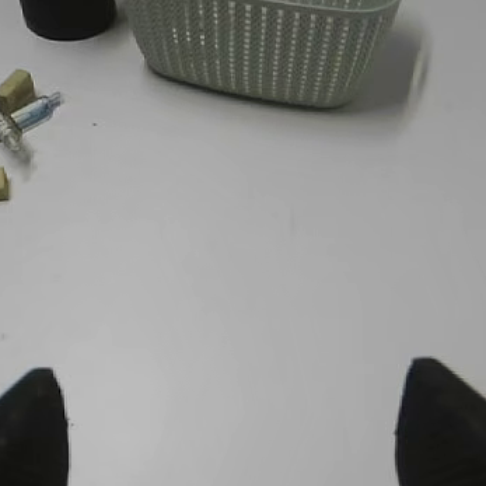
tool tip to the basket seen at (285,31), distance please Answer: Around 39.0 cm to the basket seen at (285,31).
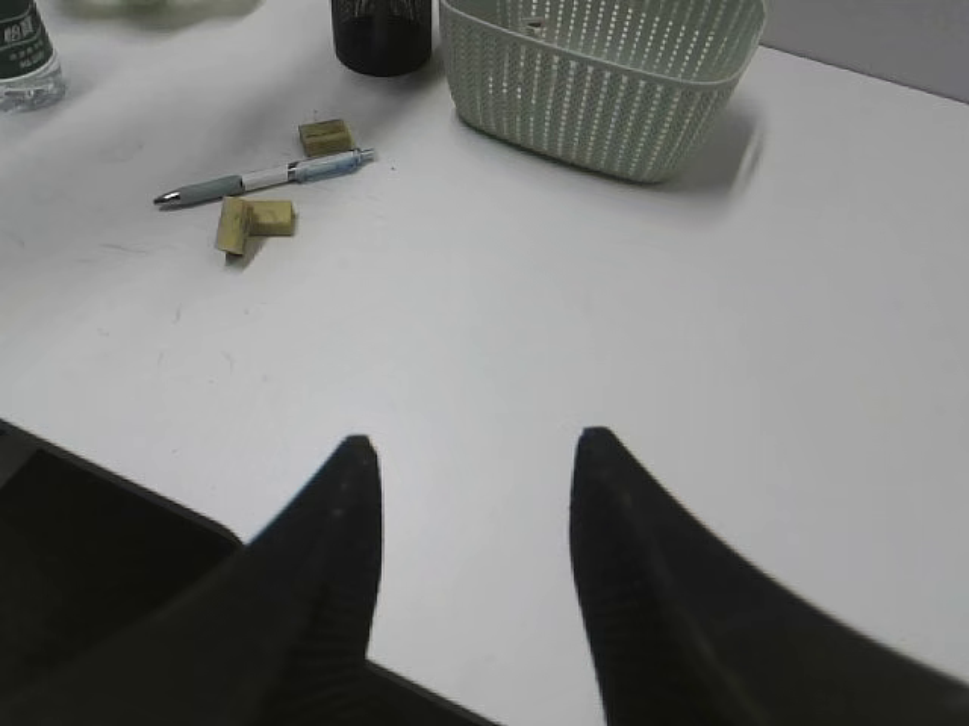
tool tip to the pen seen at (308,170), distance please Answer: Around 41.3 cm to the pen seen at (308,170).
